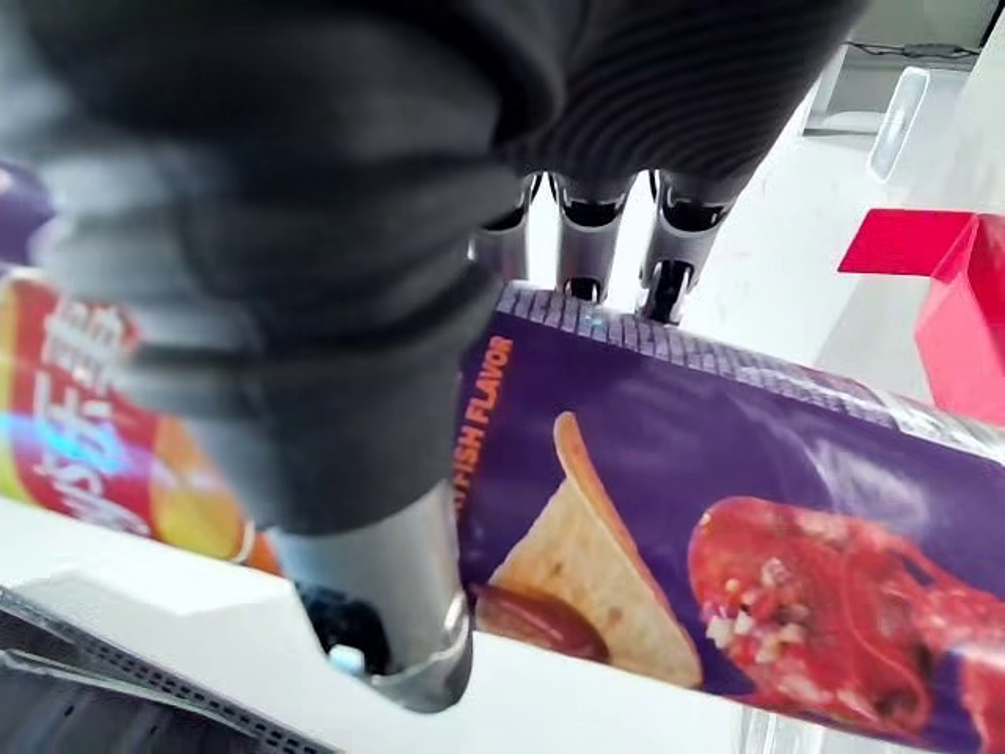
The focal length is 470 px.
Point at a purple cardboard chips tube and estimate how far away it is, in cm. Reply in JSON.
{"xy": [765, 533], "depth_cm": 9.2}
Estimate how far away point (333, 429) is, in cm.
5.4
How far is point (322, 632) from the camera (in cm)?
7.4
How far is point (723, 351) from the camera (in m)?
0.108
